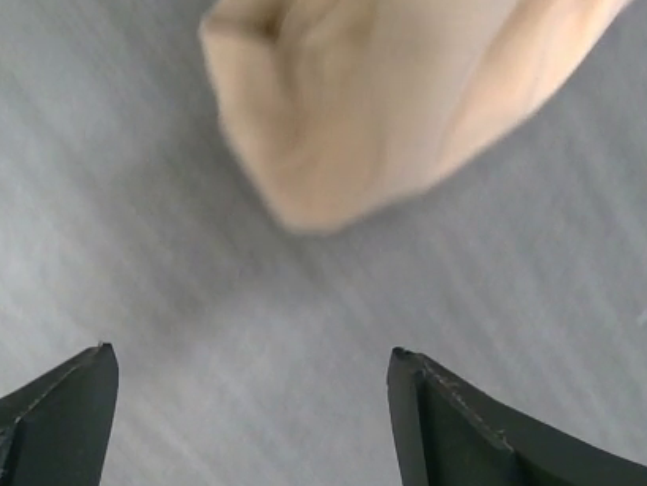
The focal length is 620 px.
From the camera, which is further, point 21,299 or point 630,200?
point 630,200

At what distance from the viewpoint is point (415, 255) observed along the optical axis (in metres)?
0.22

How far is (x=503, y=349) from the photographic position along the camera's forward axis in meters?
0.24

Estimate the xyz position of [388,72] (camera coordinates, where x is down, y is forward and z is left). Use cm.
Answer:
(-3.6, 13.7, -1.4)

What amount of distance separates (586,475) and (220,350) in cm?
15.6

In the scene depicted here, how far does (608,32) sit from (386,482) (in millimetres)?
180

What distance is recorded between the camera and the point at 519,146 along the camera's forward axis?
0.22 m

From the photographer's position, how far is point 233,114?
0.17 metres

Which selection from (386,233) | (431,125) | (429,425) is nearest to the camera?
(429,425)

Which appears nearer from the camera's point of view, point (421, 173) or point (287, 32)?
point (421, 173)

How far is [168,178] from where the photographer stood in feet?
0.66

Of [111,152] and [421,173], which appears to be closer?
[421,173]

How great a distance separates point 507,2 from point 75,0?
0.13m

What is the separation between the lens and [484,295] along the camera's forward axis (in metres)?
0.23

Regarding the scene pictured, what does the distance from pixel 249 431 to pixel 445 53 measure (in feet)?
0.50

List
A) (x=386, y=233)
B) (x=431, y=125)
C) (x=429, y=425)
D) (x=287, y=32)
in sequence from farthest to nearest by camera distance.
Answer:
1. (x=386, y=233)
2. (x=287, y=32)
3. (x=431, y=125)
4. (x=429, y=425)

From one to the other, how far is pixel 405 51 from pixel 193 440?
15.6 centimetres

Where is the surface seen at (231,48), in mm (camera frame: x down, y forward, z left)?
(-55, 177, 26)

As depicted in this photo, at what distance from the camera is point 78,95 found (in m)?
0.19

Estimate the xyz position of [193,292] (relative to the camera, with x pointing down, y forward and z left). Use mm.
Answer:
(17, 210, 45)

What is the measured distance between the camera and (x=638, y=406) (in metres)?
0.26

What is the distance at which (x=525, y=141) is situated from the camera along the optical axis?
8.82 inches

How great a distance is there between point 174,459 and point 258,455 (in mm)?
31
